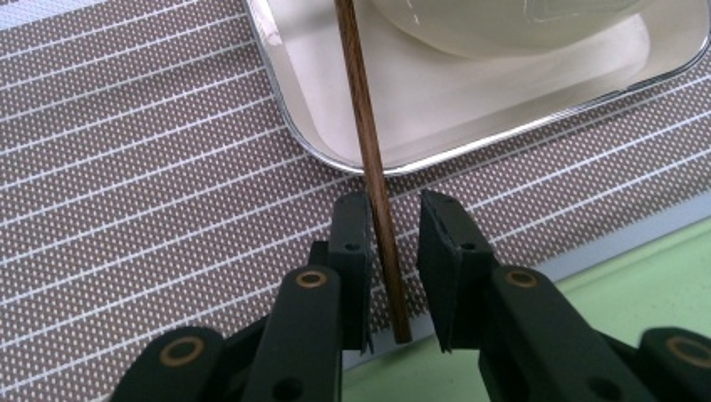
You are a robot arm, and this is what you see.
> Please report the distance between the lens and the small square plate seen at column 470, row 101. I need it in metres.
It's 0.131 m away.
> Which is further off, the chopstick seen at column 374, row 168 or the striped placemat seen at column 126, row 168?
The more distant is the striped placemat.
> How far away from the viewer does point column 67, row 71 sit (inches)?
It's about 5.3 in away.
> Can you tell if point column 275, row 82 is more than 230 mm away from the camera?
no
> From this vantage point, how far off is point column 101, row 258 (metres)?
Around 0.117 m.
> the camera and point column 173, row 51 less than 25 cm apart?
yes
